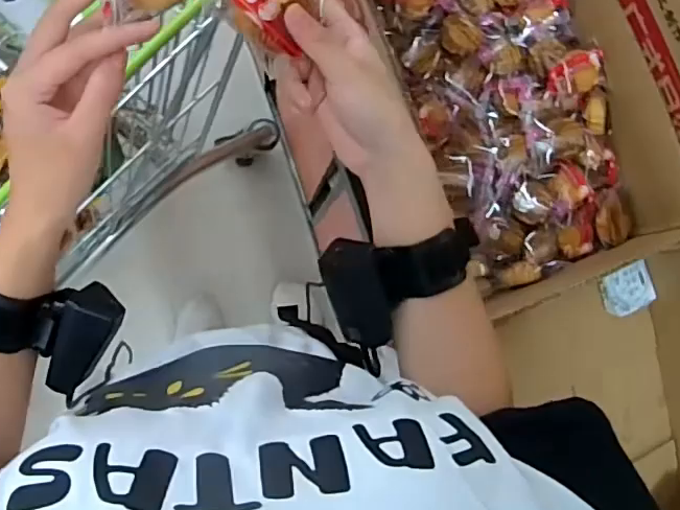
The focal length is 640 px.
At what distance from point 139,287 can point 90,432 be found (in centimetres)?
104.9

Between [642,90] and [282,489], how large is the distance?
1.842ft

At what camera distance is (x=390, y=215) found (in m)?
0.409

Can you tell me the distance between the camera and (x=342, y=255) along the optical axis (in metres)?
0.392

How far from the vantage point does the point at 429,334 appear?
403 millimetres

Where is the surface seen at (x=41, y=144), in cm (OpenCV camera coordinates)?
(-14.7, -5.2, 28.9)

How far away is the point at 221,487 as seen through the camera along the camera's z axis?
0.238m

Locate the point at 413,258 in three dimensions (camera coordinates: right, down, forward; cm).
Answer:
(4.5, 0.3, 39.5)

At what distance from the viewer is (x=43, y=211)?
0.304m

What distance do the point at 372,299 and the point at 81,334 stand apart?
0.580ft

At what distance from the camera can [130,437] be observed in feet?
0.844

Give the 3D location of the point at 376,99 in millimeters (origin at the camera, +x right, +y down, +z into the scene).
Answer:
(23, -91, 370)

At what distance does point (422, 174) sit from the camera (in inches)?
15.25

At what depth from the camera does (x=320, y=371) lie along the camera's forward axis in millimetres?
381

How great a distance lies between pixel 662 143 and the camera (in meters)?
0.605
